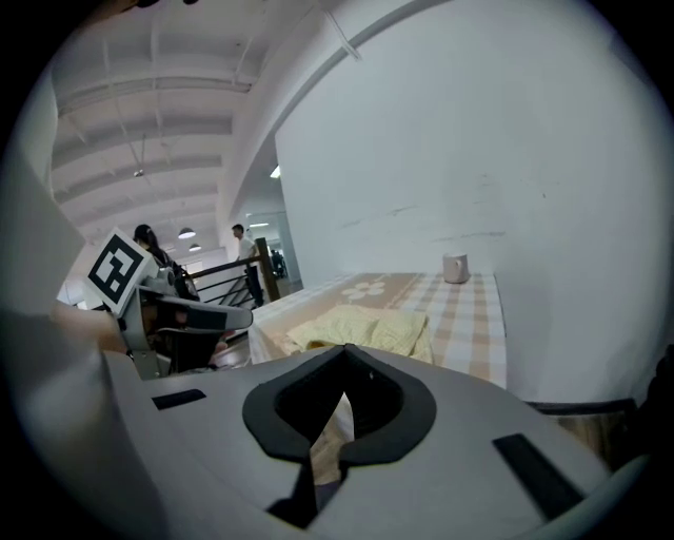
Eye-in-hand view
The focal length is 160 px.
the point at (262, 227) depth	4.569 metres
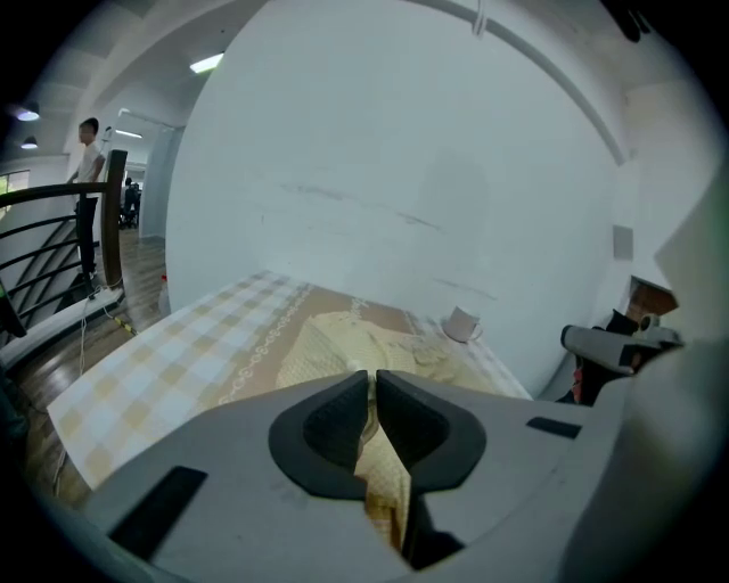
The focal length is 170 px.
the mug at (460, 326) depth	0.459 metres
